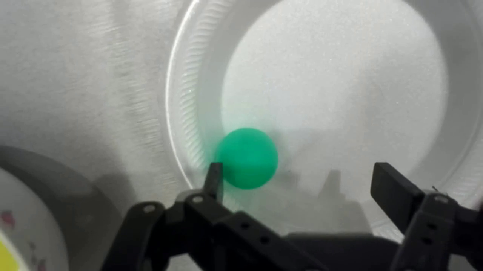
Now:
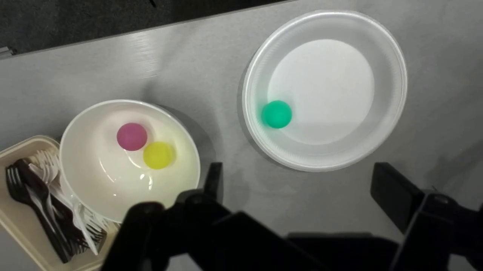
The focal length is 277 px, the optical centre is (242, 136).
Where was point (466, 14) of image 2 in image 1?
out of view
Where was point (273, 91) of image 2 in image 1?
[234, 111]
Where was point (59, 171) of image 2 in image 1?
out of view
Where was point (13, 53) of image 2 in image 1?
out of view
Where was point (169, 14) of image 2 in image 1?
hidden
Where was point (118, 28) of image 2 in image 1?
hidden
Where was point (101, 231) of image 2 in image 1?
out of view
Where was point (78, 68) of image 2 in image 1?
out of view
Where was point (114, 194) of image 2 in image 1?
out of view
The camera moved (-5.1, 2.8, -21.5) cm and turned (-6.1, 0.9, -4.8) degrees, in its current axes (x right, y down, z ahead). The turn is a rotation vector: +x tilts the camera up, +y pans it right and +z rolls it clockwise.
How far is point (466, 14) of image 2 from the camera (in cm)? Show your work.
Match in image 1: out of view, so can't triangulate
Estimated depth ≈ 36.8 cm
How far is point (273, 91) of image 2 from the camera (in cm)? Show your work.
Match in image 1: (234, 111)
Lens distortion: small
Corrected for the turn = (234, 111) rotated by (6.1, -0.9, 4.8) degrees = (233, 80)
Parallax in x = 233 - 273 = -40 px
Pixels from centre = 233 - 242 = -9 px
Depth = (focal length * move right - pixels from centre * move ahead) / parallax = (277 * (-5.1) - (-9) * (-21.5)) / (-40) = (-1412.7 - 193.5) / (-40) = -1606.2 / (-40) = 40.2 cm
